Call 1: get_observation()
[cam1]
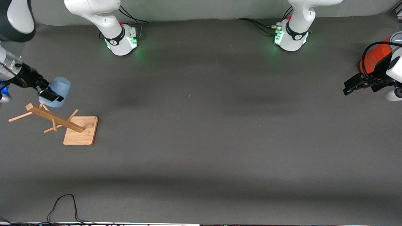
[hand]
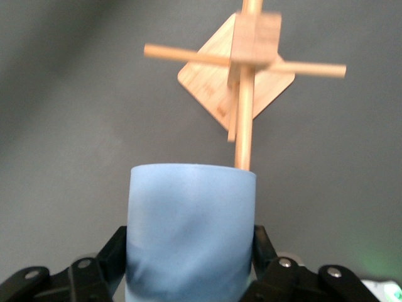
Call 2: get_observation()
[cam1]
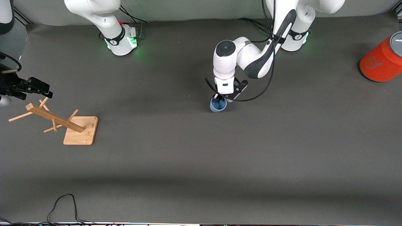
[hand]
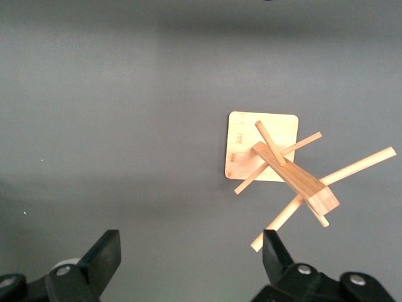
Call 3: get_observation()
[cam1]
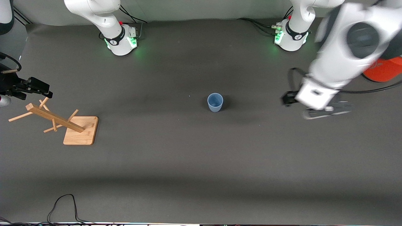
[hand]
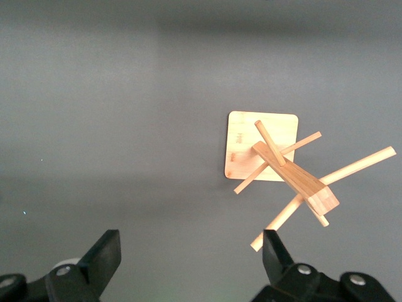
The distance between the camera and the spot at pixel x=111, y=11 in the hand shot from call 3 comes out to 54.0 centimetres.
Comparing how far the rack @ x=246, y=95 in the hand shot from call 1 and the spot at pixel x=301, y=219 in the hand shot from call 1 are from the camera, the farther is the spot at pixel x=301, y=219 in the hand shot from call 1.
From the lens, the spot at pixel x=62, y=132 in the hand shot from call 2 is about 58.8 centimetres away.
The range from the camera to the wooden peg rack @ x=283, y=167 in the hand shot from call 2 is 36.0 centimetres.
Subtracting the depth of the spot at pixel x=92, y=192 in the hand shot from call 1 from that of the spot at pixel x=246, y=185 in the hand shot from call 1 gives -41.6 centimetres.
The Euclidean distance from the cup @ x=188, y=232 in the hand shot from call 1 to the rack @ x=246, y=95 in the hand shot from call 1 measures 9.4 centimetres.
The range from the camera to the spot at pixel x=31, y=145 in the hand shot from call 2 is 59.4 centimetres.
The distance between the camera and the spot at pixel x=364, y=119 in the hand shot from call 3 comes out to 57.4 centimetres.
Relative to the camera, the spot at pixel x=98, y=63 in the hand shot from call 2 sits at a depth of 56.0 centimetres.
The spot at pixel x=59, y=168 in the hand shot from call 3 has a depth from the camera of 60.2 centimetres.
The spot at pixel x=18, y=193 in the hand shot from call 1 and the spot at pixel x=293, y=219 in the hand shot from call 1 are 62.4 centimetres apart.
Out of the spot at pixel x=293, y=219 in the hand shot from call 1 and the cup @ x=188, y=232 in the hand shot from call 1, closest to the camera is the cup @ x=188, y=232 in the hand shot from call 1.
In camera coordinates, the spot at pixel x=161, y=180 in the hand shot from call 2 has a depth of 60.5 centimetres.
